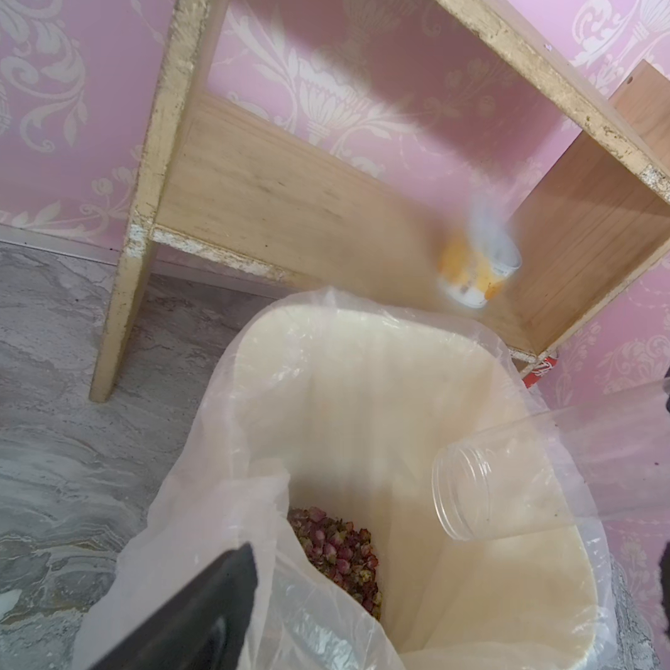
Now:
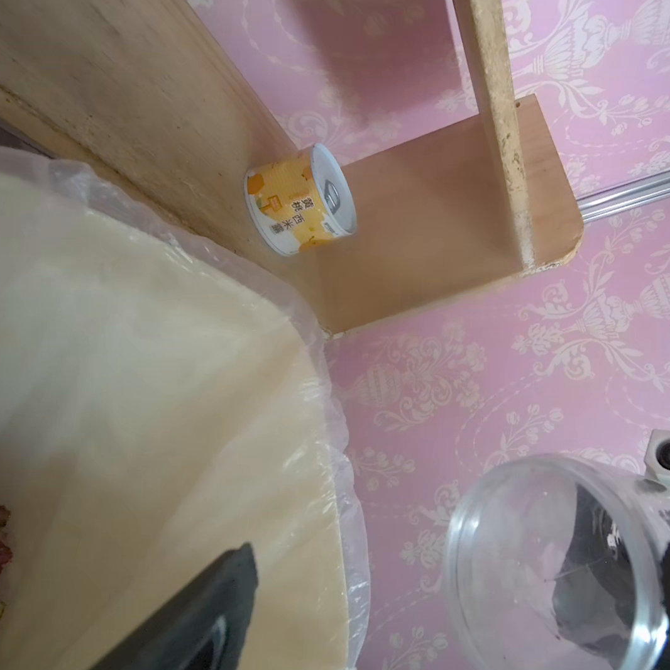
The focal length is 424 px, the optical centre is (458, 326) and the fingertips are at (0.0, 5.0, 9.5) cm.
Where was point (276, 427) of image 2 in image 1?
[493, 424]
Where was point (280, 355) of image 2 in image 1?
[482, 372]
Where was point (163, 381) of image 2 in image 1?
[418, 417]
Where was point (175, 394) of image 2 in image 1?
[428, 425]
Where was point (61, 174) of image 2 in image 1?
[321, 295]
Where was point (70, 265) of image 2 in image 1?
[341, 347]
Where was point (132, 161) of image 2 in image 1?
[365, 285]
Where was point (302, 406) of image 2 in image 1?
[505, 403]
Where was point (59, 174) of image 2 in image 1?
[320, 295]
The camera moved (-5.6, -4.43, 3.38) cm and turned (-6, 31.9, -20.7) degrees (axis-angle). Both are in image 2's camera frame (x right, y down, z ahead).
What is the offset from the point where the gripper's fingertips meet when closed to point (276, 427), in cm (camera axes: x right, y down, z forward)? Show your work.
In image 1: (493, 424)
Lens distortion: small
Corrected for the turn = (493, 424) rotated by (6, -31.9, 20.7) degrees = (212, 348)
Parallax in y = 348 - 427 = -79 px
Pixels from centre = 348 - 326 = 22 px
Depth = (focal length * move down - pixels from centre * move ahead) / parallax = (424 * (-4.43) - 22 * 3.38) / (-79) = (-1878.32 - 74.36) / (-79) = -1952.68 / (-79) = 24.7 cm
Right of the camera: about -10.6 cm
Down from the camera: about 5.5 cm
Offset = (right, down, depth) - fingertips = (-10.6, 5.5, 24.7) - (0.0, 5.0, 9.5) = (-10.6, 0.5, 15.2) cm
Between the fingers? no
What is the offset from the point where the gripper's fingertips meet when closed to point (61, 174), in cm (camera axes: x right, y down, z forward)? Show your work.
In image 1: (321, 295)
Lens distortion: small, but non-square pixels can throw off triangulation
Depth: about 13.8 cm
Right of the camera: about -12.9 cm
Down from the camera: about -4.6 cm
Offset = (right, down, depth) - fingertips = (-12.9, -4.6, 13.8) - (0.0, 5.0, 9.5) = (-12.9, -9.6, 4.3) cm
Between the fingers? no
